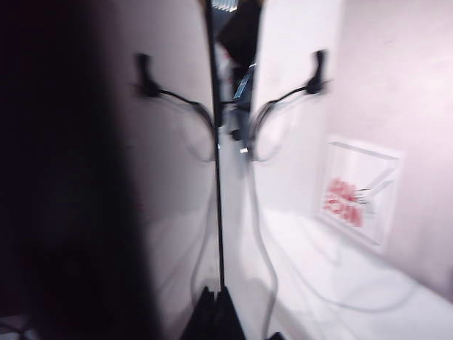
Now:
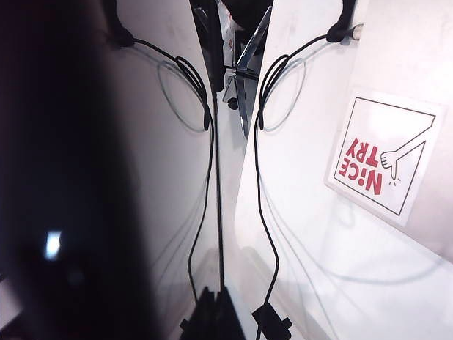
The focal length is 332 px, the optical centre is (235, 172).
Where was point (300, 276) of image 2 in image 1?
[301, 305]
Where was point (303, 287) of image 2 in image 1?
[303, 313]
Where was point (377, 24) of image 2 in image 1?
[344, 81]
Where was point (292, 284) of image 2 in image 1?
[293, 311]
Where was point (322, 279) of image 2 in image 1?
[320, 306]
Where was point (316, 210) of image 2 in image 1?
[309, 242]
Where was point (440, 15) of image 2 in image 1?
[393, 76]
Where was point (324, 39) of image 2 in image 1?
[303, 91]
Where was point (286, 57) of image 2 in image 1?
[272, 104]
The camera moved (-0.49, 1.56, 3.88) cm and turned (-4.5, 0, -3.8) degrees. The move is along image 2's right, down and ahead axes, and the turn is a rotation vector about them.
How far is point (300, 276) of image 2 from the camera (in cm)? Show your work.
Same point in image 1: (301, 305)
Lens distortion: small
With the camera's turn undone = (301, 305) rotated by (4.5, 0, 3.8) degrees = (291, 280)
Disparity in x = 291 - 300 = -9 px, too small to triangulate
Estimated depth ~ 38.8 cm
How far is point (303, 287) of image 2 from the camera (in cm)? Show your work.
Same point in image 1: (303, 313)
Lens distortion: small
With the camera's turn undone = (303, 313) rotated by (4.5, 0, 3.8) degrees = (293, 287)
Disparity in x = 293 - 303 = -10 px
Pixels from centre = 293 - 235 = 58 px
Depth = (focal length * move right - pixels from centre * move ahead) / disparity = (332 * (-0.49) - 58 * 3.88) / (-10) = (-162.68 - 225.04) / (-10) = -387.72 / (-10) = 38.8 cm
